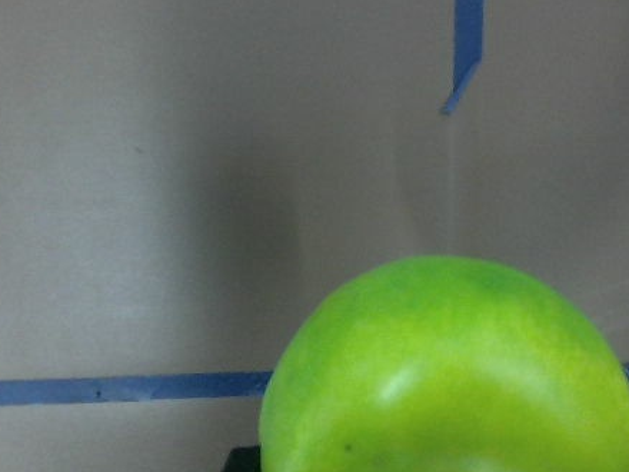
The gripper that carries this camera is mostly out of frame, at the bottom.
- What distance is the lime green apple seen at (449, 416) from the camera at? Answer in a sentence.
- I'd estimate 13.0 cm.
